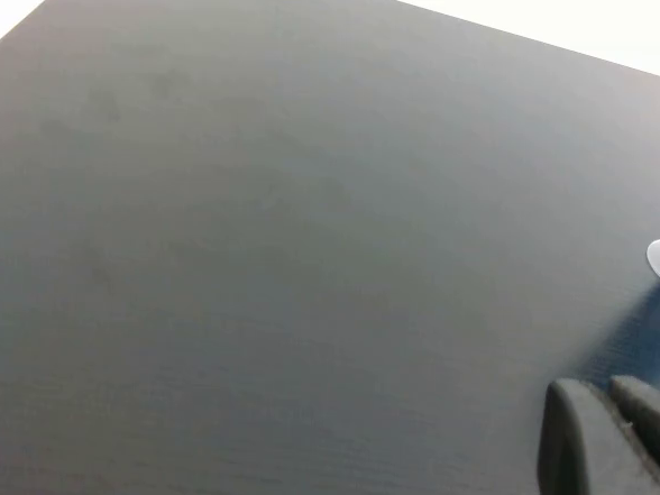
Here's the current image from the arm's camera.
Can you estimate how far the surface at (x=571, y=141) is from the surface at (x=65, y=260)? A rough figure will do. about 319 mm
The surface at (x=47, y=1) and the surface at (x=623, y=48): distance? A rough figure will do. about 462 mm
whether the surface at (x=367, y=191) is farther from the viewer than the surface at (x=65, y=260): yes
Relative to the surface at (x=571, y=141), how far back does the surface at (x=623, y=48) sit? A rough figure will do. about 167 mm
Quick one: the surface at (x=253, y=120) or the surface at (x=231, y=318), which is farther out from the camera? the surface at (x=253, y=120)
